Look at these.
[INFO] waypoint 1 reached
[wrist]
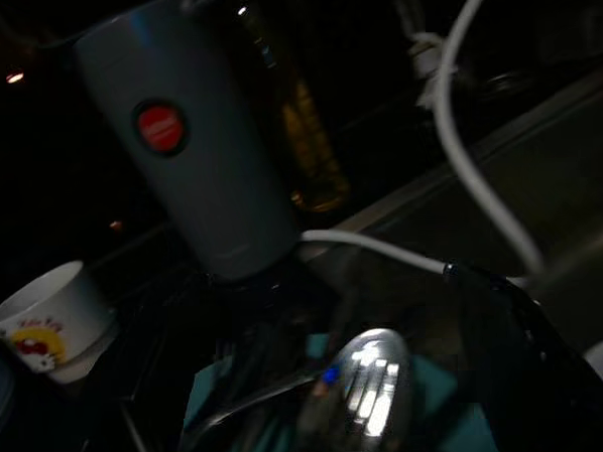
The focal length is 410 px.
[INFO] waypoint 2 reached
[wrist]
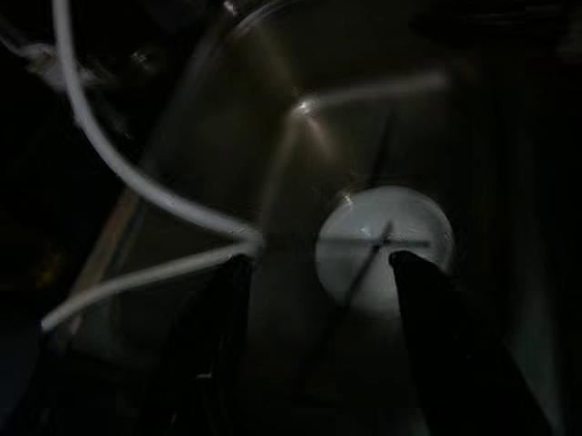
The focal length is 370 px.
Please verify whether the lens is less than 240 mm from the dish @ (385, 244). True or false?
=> false
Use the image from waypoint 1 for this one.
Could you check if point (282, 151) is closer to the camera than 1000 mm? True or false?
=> true
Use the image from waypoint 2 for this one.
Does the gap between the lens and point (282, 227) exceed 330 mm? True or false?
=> true
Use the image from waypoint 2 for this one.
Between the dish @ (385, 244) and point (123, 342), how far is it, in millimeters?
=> roughly 297 mm
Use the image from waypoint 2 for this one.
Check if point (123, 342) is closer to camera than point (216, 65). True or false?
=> true
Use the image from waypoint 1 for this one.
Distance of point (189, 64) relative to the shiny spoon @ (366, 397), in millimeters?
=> About 273 mm, straight-line.
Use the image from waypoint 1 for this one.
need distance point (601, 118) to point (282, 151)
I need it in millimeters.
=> I'd say 402 mm.
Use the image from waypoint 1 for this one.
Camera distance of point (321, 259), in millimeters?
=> It's roughly 420 mm from the lens.
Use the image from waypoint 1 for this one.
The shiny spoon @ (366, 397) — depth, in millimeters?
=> About 165 mm.
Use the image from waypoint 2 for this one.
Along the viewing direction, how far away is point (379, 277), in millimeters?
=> It's about 424 mm away.
